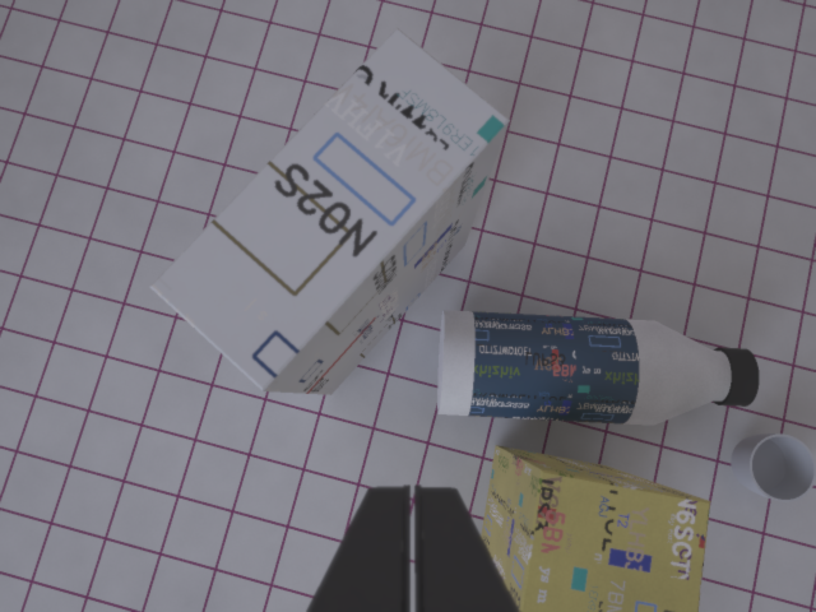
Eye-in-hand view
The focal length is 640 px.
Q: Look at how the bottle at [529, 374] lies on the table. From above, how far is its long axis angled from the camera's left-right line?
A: 3 degrees
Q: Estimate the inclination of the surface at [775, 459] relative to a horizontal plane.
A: 0 degrees
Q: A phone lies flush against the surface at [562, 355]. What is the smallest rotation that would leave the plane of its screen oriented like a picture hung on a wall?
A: 80 degrees
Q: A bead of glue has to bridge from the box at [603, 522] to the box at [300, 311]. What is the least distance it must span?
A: 87 millimetres
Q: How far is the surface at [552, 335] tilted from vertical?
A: 58 degrees
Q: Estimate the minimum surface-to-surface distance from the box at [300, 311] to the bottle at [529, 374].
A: 17 millimetres
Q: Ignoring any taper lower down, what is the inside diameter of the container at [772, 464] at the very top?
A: 32 millimetres
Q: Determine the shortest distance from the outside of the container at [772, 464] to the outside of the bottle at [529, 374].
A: 20 millimetres
